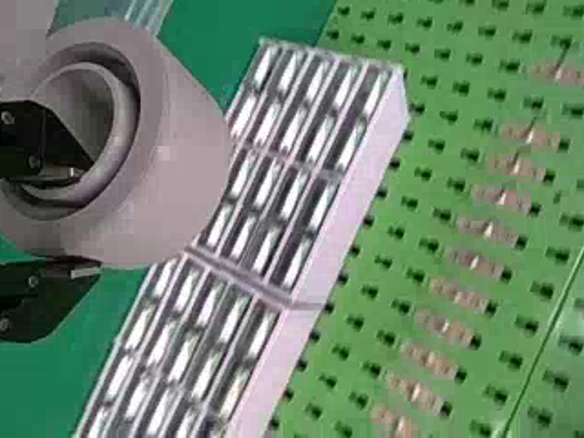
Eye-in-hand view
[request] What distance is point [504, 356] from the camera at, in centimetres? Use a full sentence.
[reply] Relative to the camera, point [504, 356] sits at a depth of 54.4 cm.
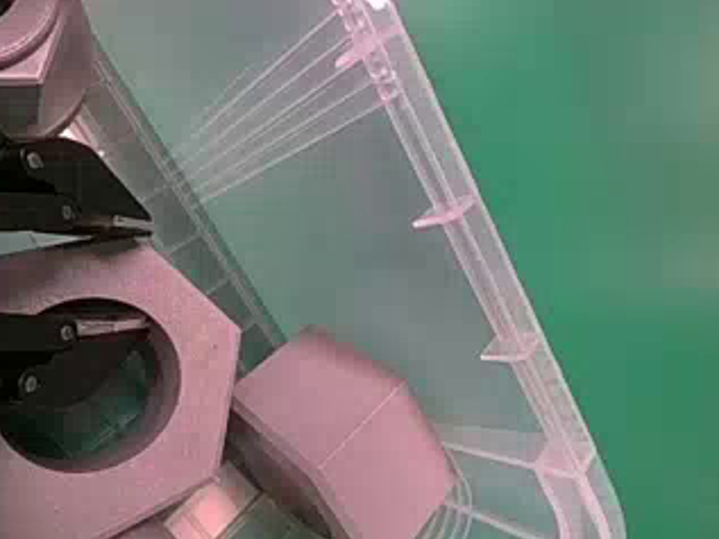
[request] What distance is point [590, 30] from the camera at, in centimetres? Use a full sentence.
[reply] Relative to the camera, point [590, 30] sits at a depth of 47.4 cm.
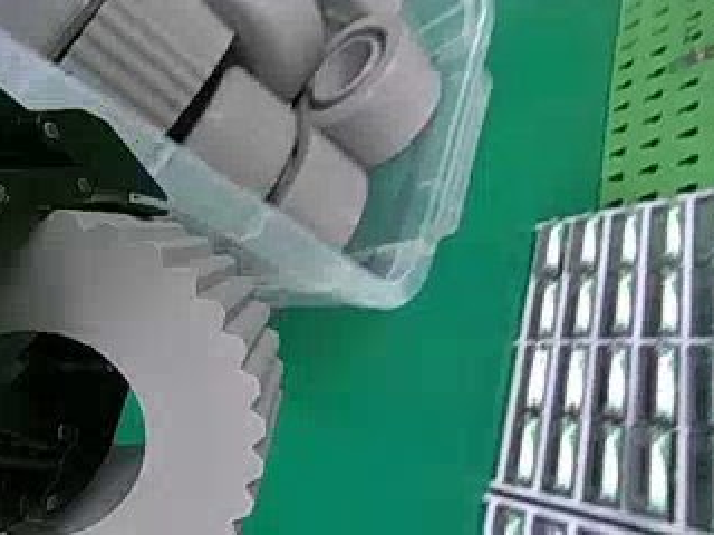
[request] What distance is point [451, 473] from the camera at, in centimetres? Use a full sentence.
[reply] Relative to the camera, point [451, 473] sits at a depth of 47.2 cm.
